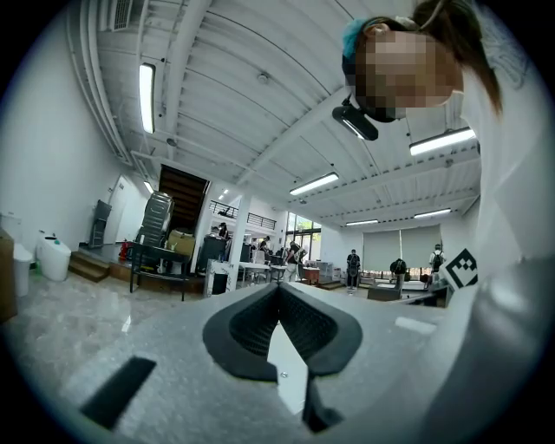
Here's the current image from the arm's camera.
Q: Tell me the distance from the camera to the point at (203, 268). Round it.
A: About 2.8 meters
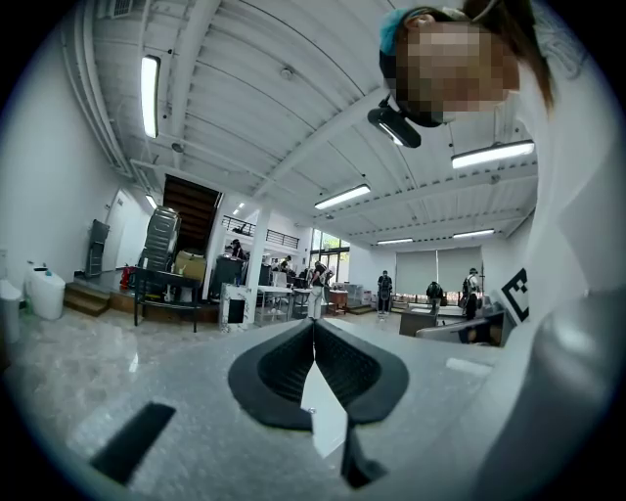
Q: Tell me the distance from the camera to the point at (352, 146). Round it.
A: About 1.8 meters
